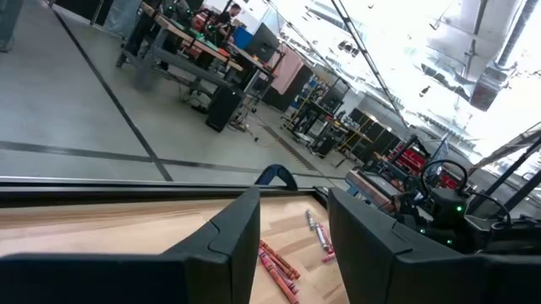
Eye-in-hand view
1. remaining fingertip advance to the red-orange crayon near [267, 263]? Report lengths in cm. Round it.
23 centimetres
2. Which way should you move, and how far in each direction, so you point directly at the red-orange crayon near [267, 263]? Report lengths in cm. Round it.
left 2 centimetres and down 24 centimetres
